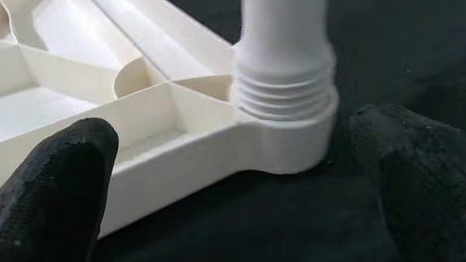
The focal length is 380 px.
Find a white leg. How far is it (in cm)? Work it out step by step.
Location: (283, 86)
Edge pixels: (241, 35), (326, 33)
Size in the image = √((326 − 241)² + (35 − 33)²) = 85 px
Real size ≈ 3.9 cm
Depth = focal length × real size / size in the image = 380 × 3.9 / 85 = 17.4 cm
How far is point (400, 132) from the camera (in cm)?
8.0
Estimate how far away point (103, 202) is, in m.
0.09
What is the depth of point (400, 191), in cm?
7.7
